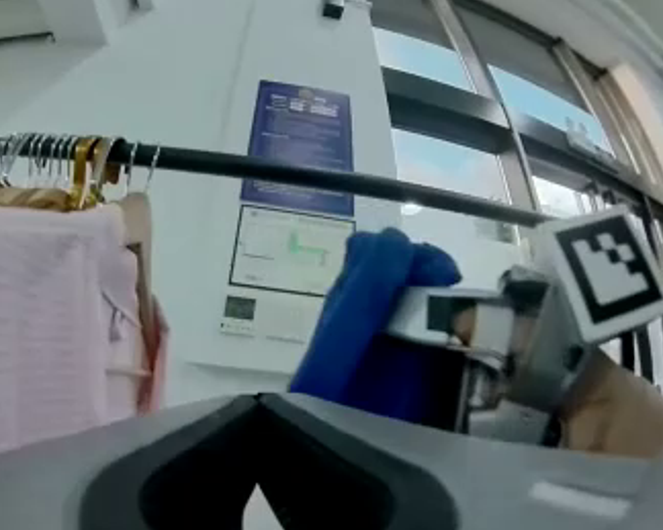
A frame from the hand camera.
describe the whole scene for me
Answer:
A dark clothes rail runs across a bright room with white walls and tall windows. Pale pink clothing hangs on the left, and on the right a hand-held gripper device holds a bunched-up blue cloth. Posters are on the wall behind, and dark gripper fingers show at the bottom edge.
Please report the distance between the lens and the point located at (279, 172). (in mm) Just the number.
Answer:
300
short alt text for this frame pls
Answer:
Gripper holding blue fabric near a clothes rail
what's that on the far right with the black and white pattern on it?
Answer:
It's a square fiducial marker, black and white, mounted on a handheld device.
